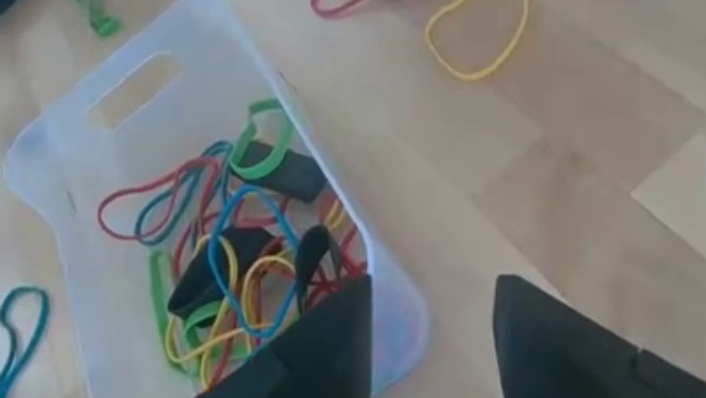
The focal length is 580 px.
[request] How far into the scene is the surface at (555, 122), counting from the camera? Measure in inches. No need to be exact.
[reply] ~10 in
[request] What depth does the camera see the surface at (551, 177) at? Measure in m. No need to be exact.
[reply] ~0.25 m
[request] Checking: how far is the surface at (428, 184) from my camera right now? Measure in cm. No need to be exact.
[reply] ~28 cm
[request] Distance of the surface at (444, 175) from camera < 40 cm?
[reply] yep
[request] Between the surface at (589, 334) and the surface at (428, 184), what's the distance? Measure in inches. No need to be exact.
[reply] ~8 in
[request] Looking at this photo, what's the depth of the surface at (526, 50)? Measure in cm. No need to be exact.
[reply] ~29 cm
